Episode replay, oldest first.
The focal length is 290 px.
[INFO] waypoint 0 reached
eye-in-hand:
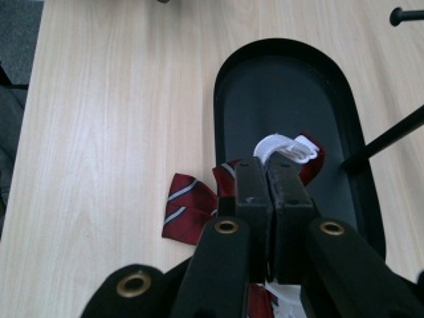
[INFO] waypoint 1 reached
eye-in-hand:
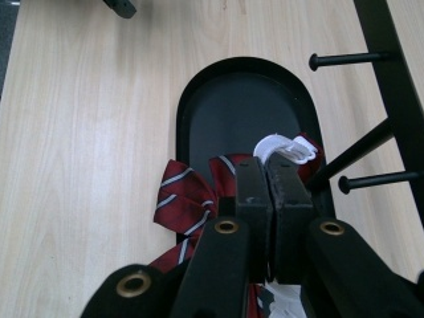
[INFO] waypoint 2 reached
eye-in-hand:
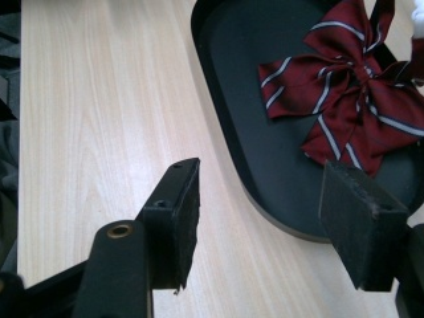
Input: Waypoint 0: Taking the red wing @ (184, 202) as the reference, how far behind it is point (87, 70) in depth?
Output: Approx. 5.5 centimetres.
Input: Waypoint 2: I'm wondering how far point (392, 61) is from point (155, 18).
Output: Approx. 25.7 centimetres.
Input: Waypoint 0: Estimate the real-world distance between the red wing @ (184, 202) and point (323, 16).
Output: Approx. 31.0 centimetres.
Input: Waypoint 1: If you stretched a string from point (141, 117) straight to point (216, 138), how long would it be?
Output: Approx. 9.1 centimetres.
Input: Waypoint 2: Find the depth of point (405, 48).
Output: Approx. 26.4 centimetres.
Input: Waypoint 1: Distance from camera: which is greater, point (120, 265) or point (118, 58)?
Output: Point (118, 58).
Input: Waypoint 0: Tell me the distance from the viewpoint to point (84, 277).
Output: Approx. 26.8 centimetres.
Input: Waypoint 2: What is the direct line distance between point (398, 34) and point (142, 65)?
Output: Approx. 26.4 centimetres.
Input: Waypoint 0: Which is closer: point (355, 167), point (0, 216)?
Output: Point (355, 167).
